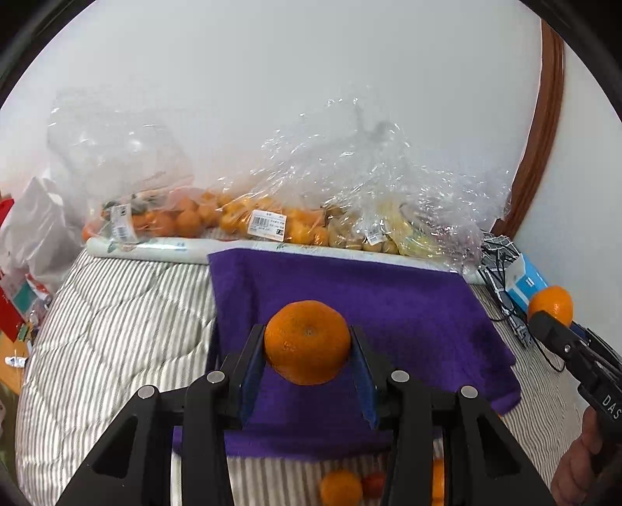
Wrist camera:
Depth ordering question: the surface at (351, 209) in front of the surface at (322, 248) relative to the camera? (yes/no) Answer: No
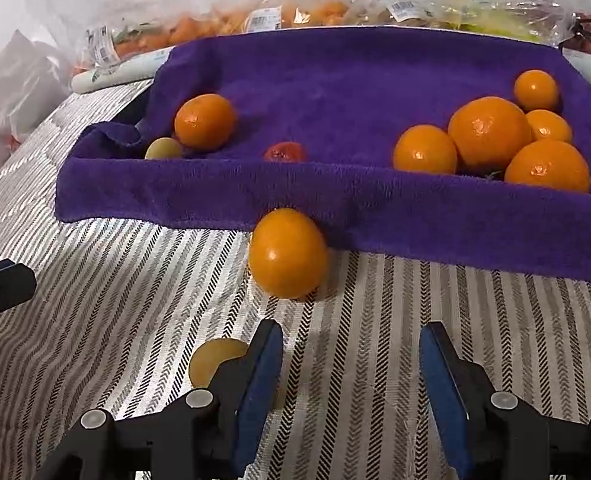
Depth ordering question: the surface at (103, 153) in front of the surface at (558, 170) relative to the camera? (yes/no) Answer: No
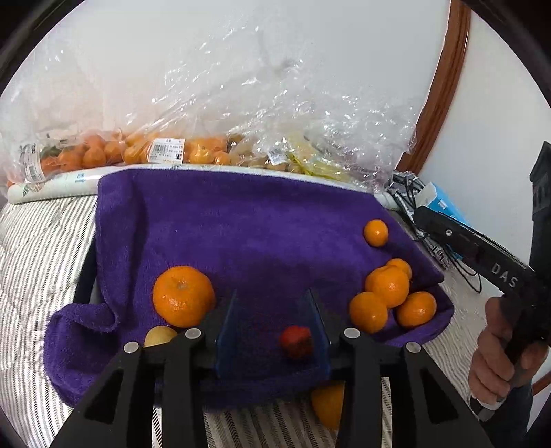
Depth ordering question: the surface at (266, 283) in front of the surface at (188, 185) relative to the camera? (yes/no) Answer: Yes
